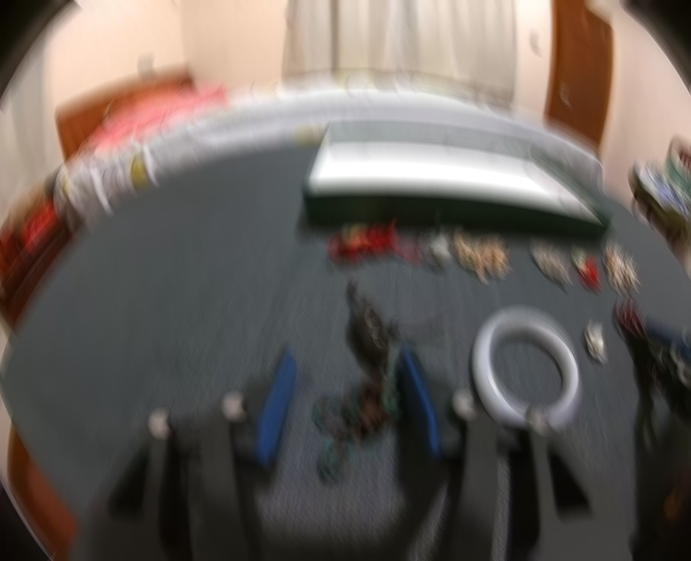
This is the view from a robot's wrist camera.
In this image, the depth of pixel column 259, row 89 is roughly 149.9cm.
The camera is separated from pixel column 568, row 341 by 12.5cm.
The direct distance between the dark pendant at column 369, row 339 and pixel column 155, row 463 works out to 10.4cm.
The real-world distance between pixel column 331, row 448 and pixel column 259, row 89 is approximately 222.2cm.
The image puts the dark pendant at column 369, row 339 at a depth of 12.5cm.
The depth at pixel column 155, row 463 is 4.5cm.
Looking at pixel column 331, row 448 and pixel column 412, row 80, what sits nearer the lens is pixel column 331, row 448.
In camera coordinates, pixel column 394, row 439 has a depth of 10.0cm.
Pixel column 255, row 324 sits 14.6cm from the camera.
